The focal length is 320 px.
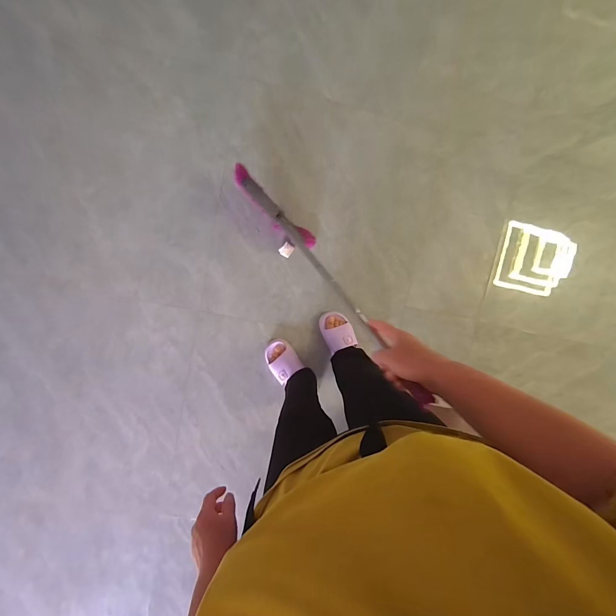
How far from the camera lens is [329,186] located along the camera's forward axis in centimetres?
110.0

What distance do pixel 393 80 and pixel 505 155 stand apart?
51.2 centimetres

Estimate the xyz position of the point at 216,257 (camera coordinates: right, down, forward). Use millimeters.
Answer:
(-298, -164, 1034)

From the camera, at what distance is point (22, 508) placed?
3.568 ft

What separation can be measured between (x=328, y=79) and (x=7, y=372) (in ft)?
4.727

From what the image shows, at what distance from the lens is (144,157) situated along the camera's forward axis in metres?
0.996

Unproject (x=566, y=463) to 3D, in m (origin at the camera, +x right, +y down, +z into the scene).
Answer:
(0.210, 0.126, 0.257)

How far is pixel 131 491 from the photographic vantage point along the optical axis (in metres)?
1.120

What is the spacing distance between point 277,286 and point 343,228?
0.307 metres

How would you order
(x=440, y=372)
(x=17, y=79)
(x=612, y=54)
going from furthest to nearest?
(x=612, y=54) > (x=17, y=79) > (x=440, y=372)

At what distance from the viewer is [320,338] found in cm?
115.5

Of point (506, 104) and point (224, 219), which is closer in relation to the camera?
point (224, 219)

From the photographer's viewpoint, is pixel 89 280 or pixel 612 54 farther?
pixel 612 54

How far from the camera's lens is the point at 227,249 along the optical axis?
1039mm

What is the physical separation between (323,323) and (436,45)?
106.5 centimetres

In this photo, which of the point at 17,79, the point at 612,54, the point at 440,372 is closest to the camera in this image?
the point at 440,372

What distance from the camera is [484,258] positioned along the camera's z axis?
1.172m

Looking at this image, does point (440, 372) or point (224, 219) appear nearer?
point (440, 372)

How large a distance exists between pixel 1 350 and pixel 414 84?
5.447ft

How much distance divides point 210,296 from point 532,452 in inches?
38.00

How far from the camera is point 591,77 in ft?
3.650

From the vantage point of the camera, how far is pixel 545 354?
1.098 m

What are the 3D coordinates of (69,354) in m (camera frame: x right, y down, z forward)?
(-0.788, 0.152, 1.045)
